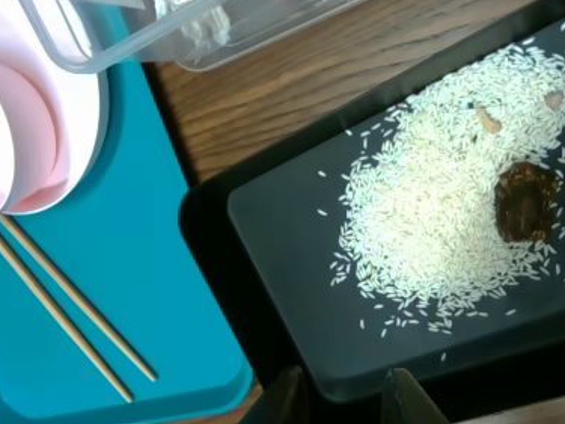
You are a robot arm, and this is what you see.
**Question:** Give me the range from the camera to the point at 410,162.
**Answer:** 28 cm

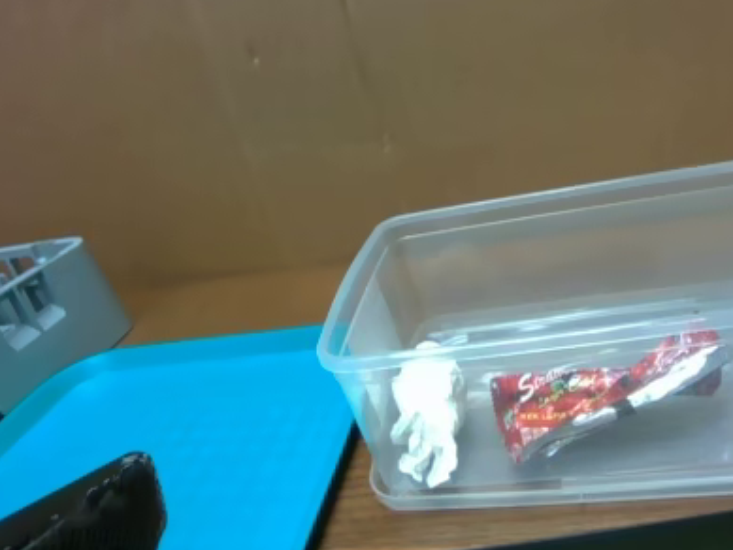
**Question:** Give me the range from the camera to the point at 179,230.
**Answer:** 71 cm

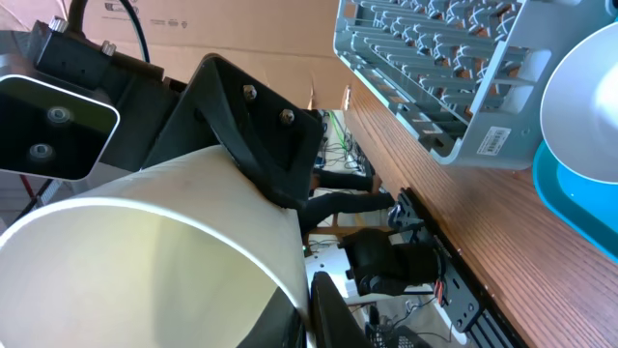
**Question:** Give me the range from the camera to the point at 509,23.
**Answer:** 35 cm

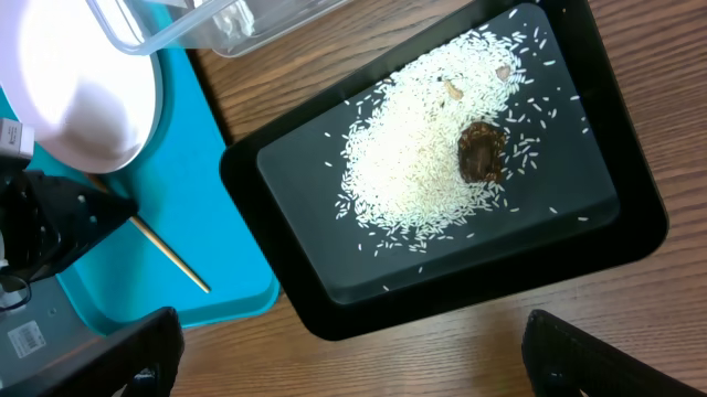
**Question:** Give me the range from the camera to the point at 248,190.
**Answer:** 31 cm

